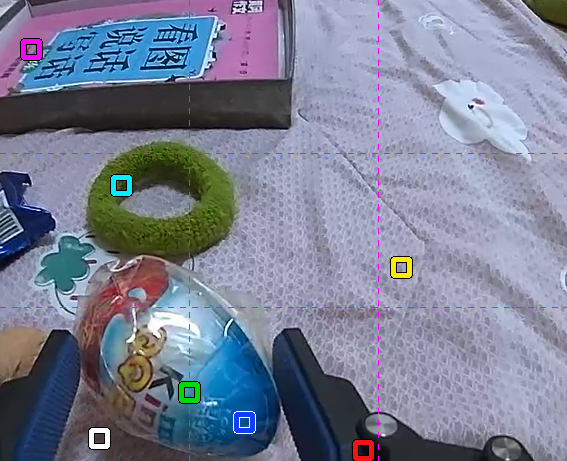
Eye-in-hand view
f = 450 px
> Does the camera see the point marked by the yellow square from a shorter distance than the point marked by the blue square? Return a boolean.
False
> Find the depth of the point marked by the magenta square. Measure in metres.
0.364 metres.
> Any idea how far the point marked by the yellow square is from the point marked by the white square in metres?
0.145 metres.
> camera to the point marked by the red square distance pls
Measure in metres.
0.073 metres.
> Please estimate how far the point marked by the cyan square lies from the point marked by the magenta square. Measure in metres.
0.268 metres.
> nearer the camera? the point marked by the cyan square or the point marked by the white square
The point marked by the white square.
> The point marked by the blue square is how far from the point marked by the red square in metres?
0.037 metres.
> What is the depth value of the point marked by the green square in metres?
0.098 metres.
